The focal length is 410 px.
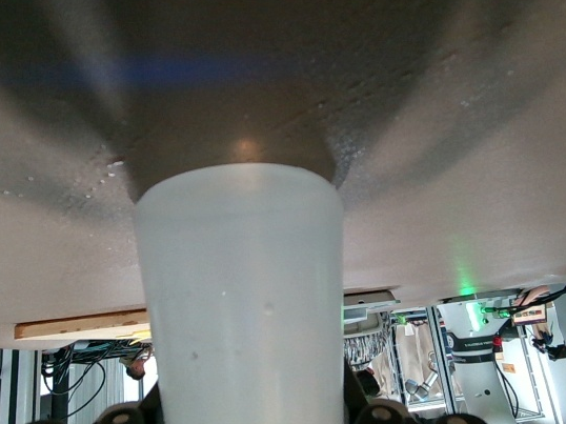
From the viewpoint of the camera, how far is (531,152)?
136 mm

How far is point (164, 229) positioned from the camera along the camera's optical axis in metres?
0.11

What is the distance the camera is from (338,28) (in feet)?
0.23

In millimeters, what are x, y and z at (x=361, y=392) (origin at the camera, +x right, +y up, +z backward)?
(24, -56, -124)

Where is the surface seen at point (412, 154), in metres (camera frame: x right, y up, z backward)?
(0.041, 0.018, -0.127)

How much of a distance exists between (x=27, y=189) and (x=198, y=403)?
3.10 inches

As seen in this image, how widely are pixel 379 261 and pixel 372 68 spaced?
26.4 centimetres

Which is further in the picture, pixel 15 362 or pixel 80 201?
pixel 15 362

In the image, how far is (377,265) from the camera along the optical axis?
356 millimetres

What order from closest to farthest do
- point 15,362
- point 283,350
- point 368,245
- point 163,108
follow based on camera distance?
point 163,108, point 283,350, point 368,245, point 15,362

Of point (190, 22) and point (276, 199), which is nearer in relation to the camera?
point (190, 22)

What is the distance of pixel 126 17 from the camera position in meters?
0.06

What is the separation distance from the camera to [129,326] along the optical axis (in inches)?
18.63

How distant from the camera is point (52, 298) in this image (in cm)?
31.6

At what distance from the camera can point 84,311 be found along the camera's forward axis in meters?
0.42

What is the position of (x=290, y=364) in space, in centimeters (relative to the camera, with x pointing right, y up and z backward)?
(0.2, -4.2, -11.0)

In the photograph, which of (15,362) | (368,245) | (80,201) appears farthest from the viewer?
(15,362)

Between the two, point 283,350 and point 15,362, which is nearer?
point 283,350

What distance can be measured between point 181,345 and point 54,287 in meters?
0.21

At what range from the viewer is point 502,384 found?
1.12 metres

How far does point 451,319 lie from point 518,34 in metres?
1.25

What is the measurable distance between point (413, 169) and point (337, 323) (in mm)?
58

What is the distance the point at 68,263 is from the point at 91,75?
16.6cm
